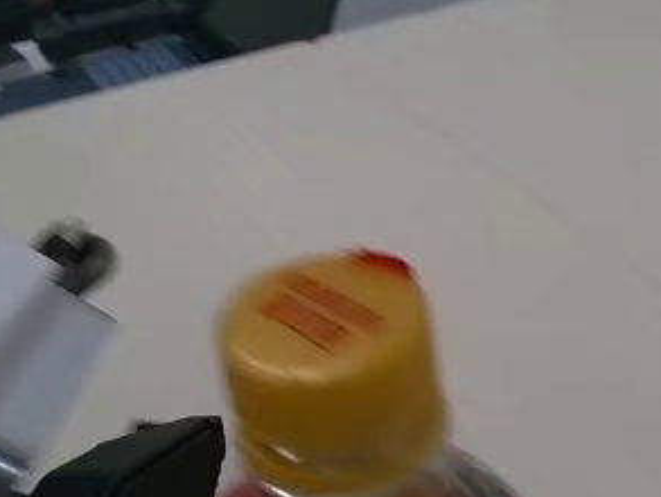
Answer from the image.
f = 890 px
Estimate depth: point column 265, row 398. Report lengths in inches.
Around 4.3 in.

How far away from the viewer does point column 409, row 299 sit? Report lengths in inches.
It's 4.6 in away.

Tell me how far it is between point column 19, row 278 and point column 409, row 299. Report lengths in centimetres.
It's about 6.4 cm.

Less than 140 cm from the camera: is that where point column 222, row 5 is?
yes

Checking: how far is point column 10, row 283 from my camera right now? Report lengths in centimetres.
Point column 10, row 283 sits about 14.3 cm away.

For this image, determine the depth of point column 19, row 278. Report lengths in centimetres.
It's 14.4 cm away.

